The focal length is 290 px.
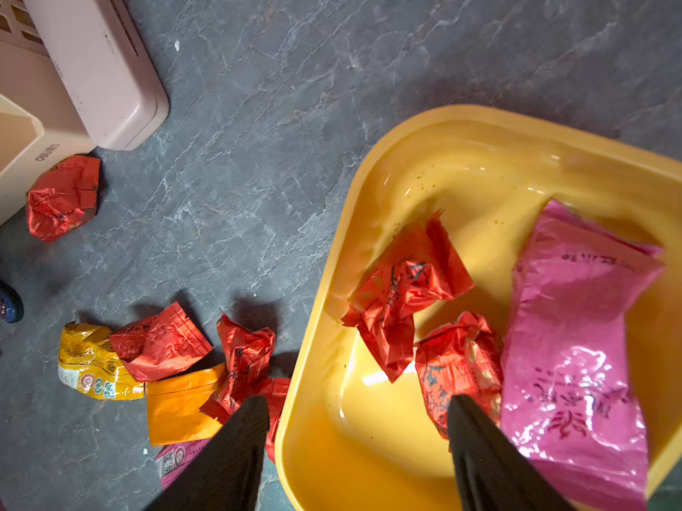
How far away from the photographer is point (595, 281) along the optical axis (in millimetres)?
130

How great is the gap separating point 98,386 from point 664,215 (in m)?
0.469

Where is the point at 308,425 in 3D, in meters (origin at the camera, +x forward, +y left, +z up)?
(0.212, 0.023, -0.116)

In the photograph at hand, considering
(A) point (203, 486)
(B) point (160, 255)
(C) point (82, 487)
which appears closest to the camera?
(A) point (203, 486)

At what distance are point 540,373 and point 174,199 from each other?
298 millimetres

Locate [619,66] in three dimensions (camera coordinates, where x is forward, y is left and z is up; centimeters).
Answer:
(14.5, -14.9, 9.4)

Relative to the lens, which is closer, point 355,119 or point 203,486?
point 203,486

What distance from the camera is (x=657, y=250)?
0.131m

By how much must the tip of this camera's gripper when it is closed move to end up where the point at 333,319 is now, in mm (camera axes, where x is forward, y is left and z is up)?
(85, 9, 12)

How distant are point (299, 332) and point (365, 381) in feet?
0.217

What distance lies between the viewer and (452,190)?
18.1 centimetres

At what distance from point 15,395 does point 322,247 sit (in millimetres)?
530

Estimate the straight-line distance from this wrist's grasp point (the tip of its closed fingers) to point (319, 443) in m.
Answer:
0.148

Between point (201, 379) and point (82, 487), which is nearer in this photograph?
point (201, 379)

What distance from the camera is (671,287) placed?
4.98 inches

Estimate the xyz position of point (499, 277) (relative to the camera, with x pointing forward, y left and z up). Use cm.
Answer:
(17.9, -10.2, -1.3)

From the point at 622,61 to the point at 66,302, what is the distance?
1.757 feet

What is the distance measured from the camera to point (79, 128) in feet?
0.860

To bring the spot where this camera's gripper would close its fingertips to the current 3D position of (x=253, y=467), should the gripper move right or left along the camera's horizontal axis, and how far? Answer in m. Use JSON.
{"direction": "left", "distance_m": 0.031}

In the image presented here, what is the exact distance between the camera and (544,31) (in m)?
0.154

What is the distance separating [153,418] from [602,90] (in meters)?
0.415

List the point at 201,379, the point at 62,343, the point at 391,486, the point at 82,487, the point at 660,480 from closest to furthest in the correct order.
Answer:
the point at 660,480 → the point at 391,486 → the point at 201,379 → the point at 62,343 → the point at 82,487

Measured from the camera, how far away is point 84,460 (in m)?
0.397

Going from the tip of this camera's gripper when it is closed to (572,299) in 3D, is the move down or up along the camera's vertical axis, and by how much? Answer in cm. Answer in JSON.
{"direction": "up", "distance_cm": 3.0}

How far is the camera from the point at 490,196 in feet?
0.568

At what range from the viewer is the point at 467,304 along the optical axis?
18.9 centimetres

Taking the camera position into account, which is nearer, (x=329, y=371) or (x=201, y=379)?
(x=329, y=371)
